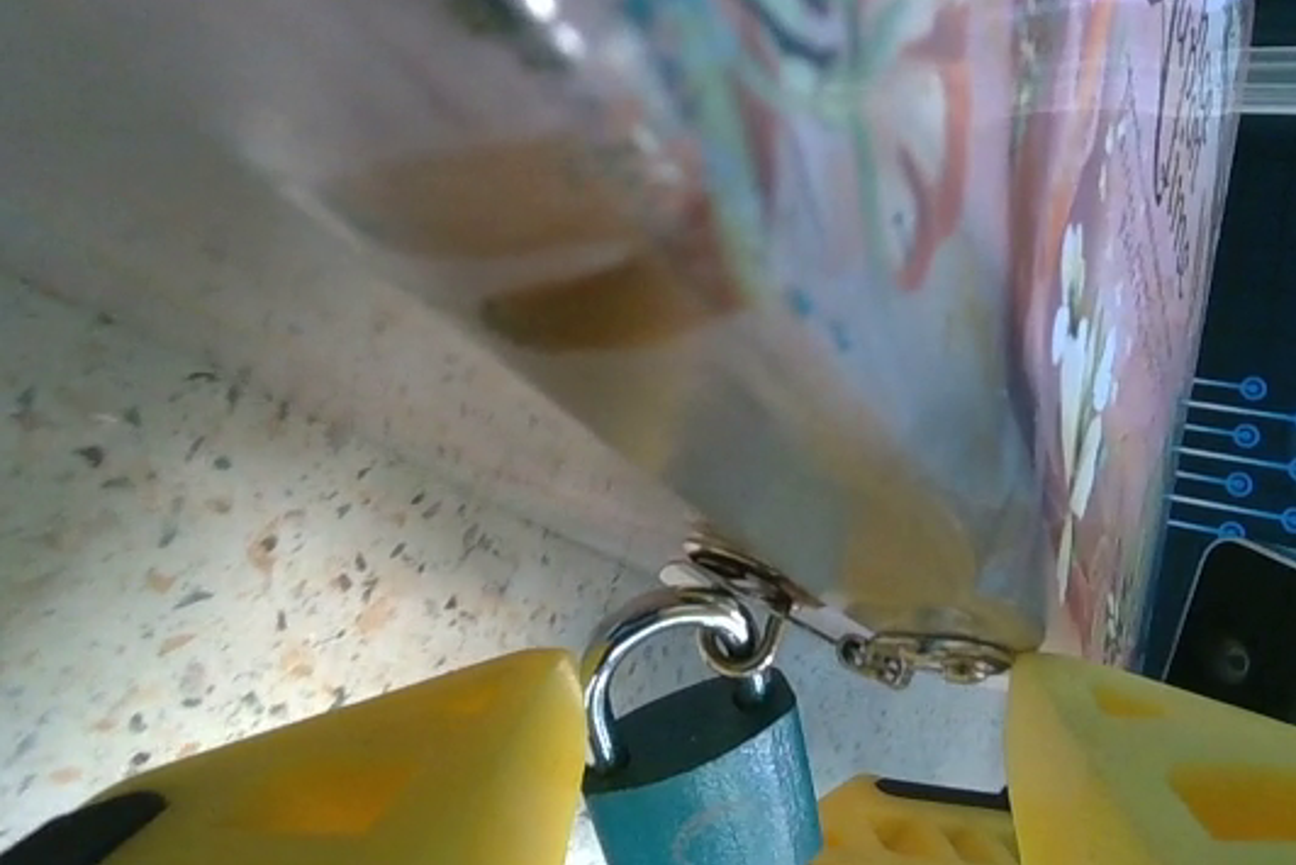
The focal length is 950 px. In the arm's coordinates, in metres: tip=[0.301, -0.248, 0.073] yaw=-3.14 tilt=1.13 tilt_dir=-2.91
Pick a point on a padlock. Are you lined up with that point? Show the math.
Padlock: at (700, 797)
Where the gripper would land if it went straight down: (348, 563)
Gap right in the picture: about -0.001 m
Gap up in the picture: about -0.015 m
Picture right, in the arm's axes = (cos(yaw), sin(yaw)) = (cos(-3.14), sin(-3.14)) = (-1.000, -0.002)
Picture up, in the arm's axes = (-sin(yaw), cos(yaw)) = (0.002, -1.000)
Move = gap right * picture right + gap up * picture up = -0.001 * (-1.000, -0.002) + (-0.015) * (0.002, -1.000) = (0.001, 0.015) m
New position = tip + move = (0.301, -0.248) + (0.001, 0.015) = (0.302, -0.233) m
Distance to move = sqrt(0.001^2 + 0.015^2) = 0.015 m
Lined up (within 0.02 m)? 0.015 < 0.02, so yes
